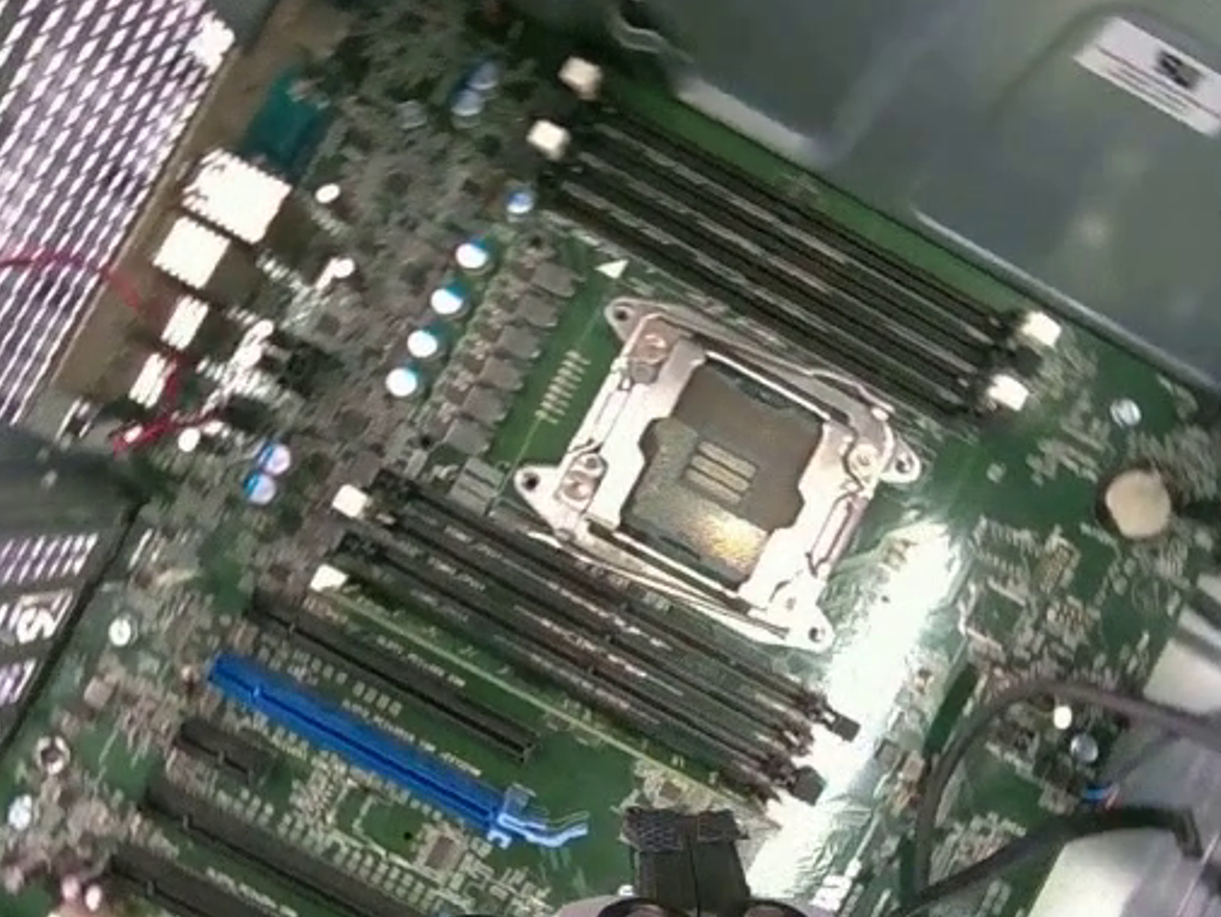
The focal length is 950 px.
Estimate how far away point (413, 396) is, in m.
0.28
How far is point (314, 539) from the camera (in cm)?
27.5
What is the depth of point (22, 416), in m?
0.24
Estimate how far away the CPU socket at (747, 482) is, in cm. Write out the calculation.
True size ≈ 8.5 cm
Opposite edges: (588, 407), (852, 532)
Size in pixels = √((852 − 588)² + (532 − 407)²) = 292 px
Distance from the camera = focal length × true size / size in pixels = 950 × 8.5 / 292 = 27.7 cm
